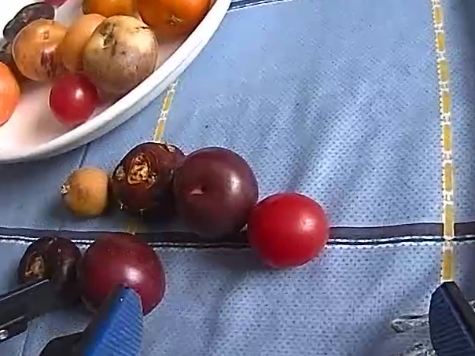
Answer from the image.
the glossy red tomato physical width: 0.033 meters.
